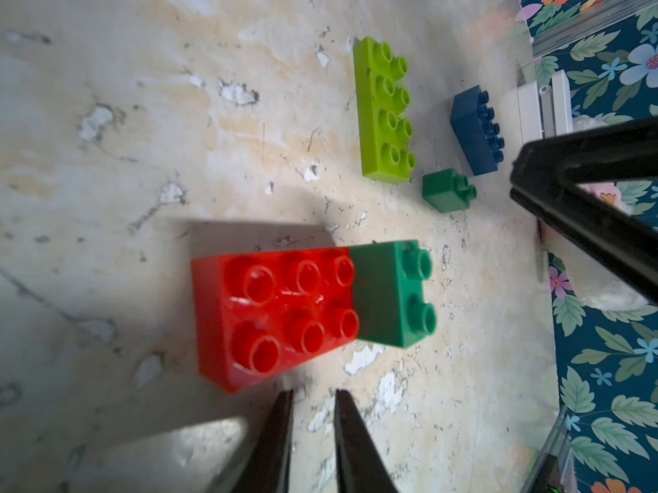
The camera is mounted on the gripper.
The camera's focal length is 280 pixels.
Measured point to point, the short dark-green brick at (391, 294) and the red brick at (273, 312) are 1.6in apart.
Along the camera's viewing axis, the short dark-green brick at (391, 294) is 3.7in out.
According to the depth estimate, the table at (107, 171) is 2.5in from the camera.
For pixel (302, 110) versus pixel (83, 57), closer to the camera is pixel (83, 57).
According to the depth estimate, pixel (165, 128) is 3.0in from the camera.
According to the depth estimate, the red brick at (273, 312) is 2.9in from the camera.
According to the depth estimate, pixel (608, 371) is 22.2in from the camera.
